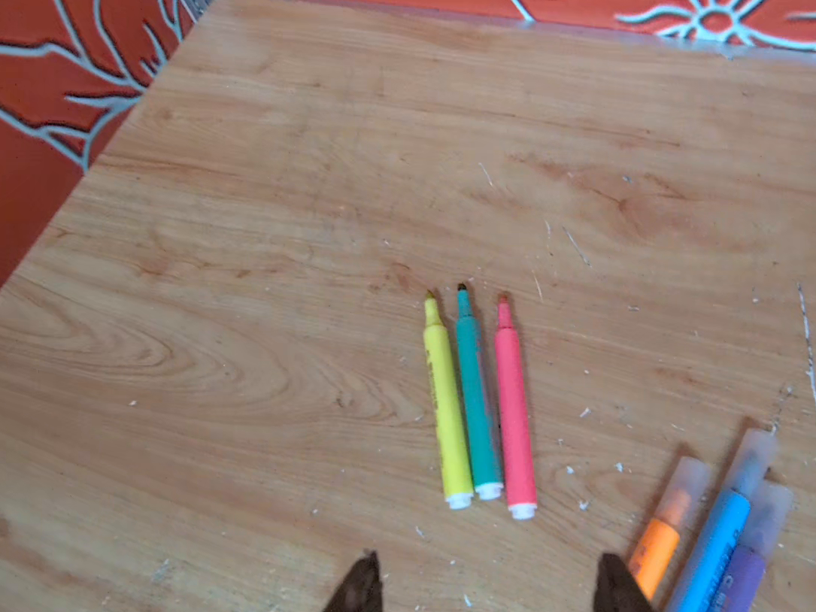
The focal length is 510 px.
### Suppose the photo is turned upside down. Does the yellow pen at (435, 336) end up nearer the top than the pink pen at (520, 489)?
No

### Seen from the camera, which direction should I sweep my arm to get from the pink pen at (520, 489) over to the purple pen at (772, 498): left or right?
Right

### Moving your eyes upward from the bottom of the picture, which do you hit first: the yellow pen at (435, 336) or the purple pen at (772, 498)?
The purple pen

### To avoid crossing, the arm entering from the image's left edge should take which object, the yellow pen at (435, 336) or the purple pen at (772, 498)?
The yellow pen

